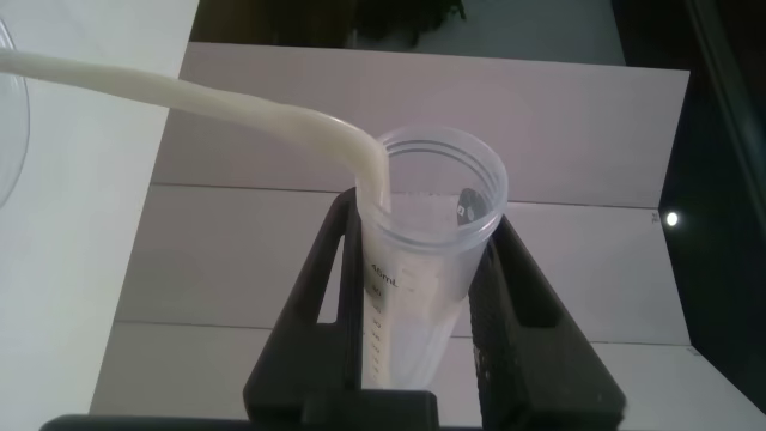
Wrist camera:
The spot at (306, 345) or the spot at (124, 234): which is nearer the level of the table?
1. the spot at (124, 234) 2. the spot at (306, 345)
1
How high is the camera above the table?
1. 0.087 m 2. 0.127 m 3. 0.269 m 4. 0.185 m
4
